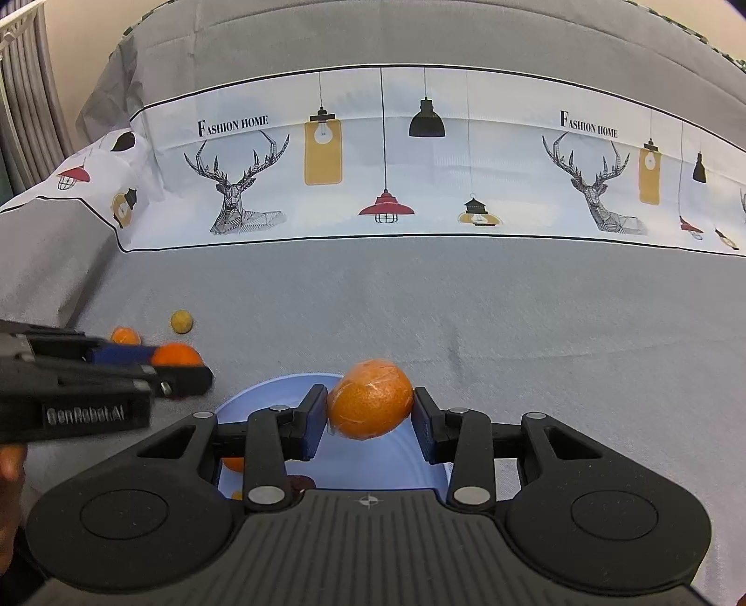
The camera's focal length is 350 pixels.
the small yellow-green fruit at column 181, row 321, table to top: 1.8 centimeters
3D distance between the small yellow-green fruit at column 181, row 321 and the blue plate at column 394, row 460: 27.1 centimeters
